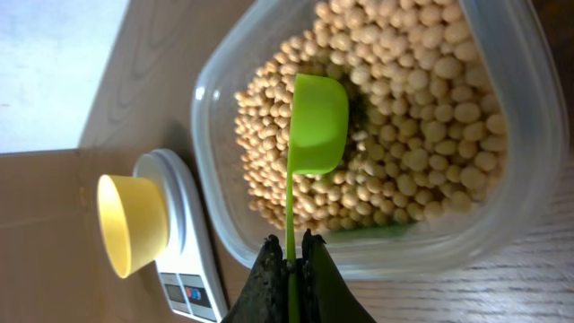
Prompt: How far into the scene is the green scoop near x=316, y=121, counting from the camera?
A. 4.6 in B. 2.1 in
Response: A

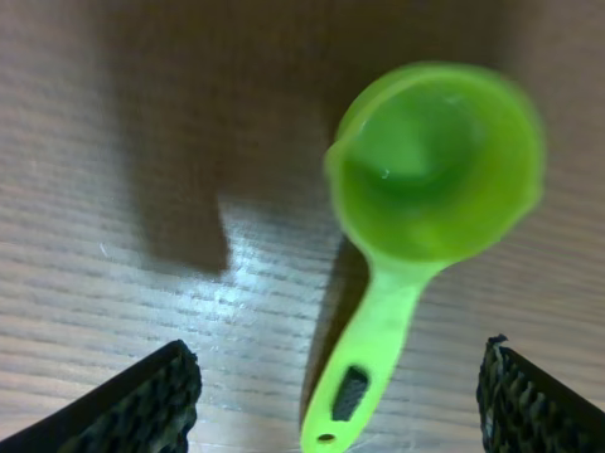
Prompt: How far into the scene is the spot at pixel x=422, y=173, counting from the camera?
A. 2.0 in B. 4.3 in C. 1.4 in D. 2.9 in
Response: B

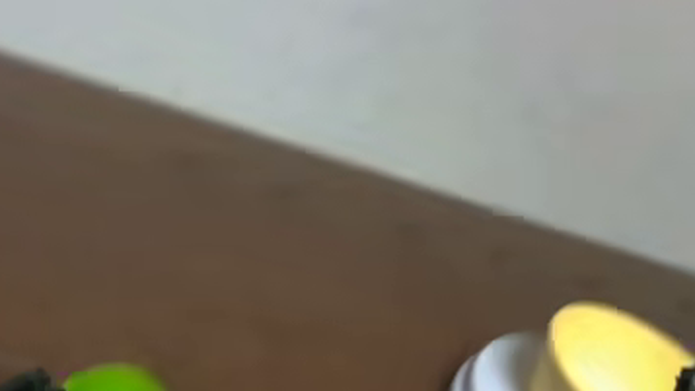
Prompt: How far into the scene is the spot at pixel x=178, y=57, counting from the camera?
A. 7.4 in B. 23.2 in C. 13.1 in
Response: B

